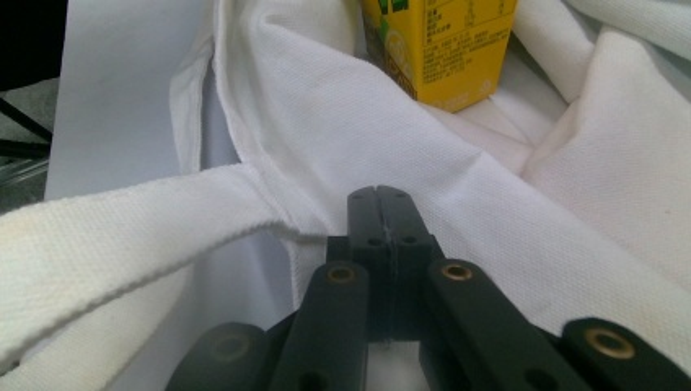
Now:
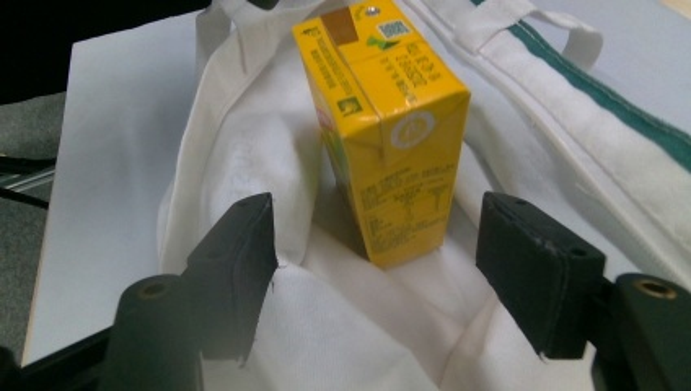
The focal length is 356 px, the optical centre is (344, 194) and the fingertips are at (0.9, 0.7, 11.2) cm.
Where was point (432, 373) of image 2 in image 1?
[512, 170]
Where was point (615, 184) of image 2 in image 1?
out of view
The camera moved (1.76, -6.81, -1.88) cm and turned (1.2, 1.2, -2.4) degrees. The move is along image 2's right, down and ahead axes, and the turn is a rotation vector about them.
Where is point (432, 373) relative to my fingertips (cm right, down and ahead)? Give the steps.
Match in image 1: (512, 170)
Lens distortion: small
Without the rotation = (512, 170) rotated by (-1.2, -1.2, 2.4) degrees = (504, 184)
Shift in y = 184 - 373 = -189 px
Pixels from centre = 184 - 194 = -10 px
Depth = (focal length × move down - pixels from centre × move ahead) / shift = (356 × (-6.81) - (-10) × (-1.88)) / (-189) = (-2424.36 - 18.8) / (-189) = -2443.16 / (-189) = 12.9 cm
Right of the camera = (x - centre x) × depth / focal length = (432 - 344) × 12.9 / 356 = 3.2 cm
Down from the camera = (y - centre y) × depth / focal length = (373 - 194) × 12.9 / 356 = 6.5 cm
From the fingertips = (right, down, depth) - fingertips = (3.2, 6.5, 12.9) - (0.9, 0.7, 11.2) = (2.3, 5.8, 1.7) cm
Between the fingers? no
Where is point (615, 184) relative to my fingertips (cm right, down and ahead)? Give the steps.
Match in image 1: out of view, so can't triangulate
Depth by eye ≈ 12.7 cm
Right of the camera = (x - centre x) × depth / focal length = (615 - 344) × 12.7 / 356 = 9.7 cm
Down from the camera = (y - centre y) × depth / focal length = (184 - 194) × 12.7 / 356 = -0.4 cm
From the fingertips = (right, down, depth) - fingertips = (9.7, -0.4, 12.7) - (0.9, 0.7, 11.2) = (8.8, -1.1, 1.5) cm
Between the fingers? no
